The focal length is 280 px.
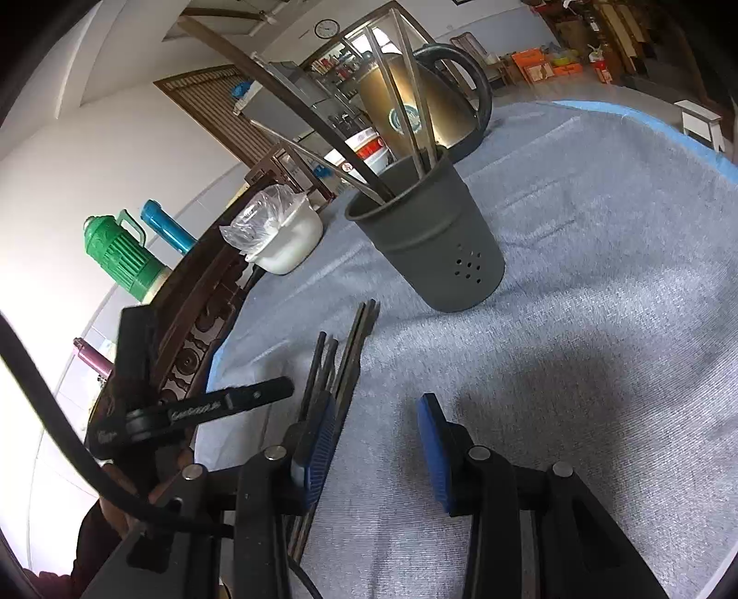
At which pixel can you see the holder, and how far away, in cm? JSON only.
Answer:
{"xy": [429, 240], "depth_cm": 16.1}

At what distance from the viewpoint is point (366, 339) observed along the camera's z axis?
25.8cm

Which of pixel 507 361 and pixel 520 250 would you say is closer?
pixel 507 361

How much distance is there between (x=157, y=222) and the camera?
60.5cm

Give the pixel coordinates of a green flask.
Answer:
[120,254]

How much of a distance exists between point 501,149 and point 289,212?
0.38m

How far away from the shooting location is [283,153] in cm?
141.0

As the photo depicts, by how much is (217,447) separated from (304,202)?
45.8 cm

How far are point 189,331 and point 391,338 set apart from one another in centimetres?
53.1

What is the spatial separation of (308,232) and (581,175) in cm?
46.6

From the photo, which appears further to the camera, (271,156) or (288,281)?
(271,156)

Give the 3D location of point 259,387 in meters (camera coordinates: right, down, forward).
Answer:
(-0.093, 0.050, 0.214)

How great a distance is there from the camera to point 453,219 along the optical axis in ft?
0.51

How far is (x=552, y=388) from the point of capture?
0.13m

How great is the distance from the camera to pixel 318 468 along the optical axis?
3.15 inches

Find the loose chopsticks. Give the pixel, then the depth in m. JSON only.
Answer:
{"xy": [344, 360], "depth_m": 0.255}

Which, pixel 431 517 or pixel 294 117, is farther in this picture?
pixel 294 117

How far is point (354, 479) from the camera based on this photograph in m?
0.18

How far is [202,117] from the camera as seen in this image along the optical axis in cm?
178.0

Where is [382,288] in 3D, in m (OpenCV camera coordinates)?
(0.009, -0.038, 0.293)
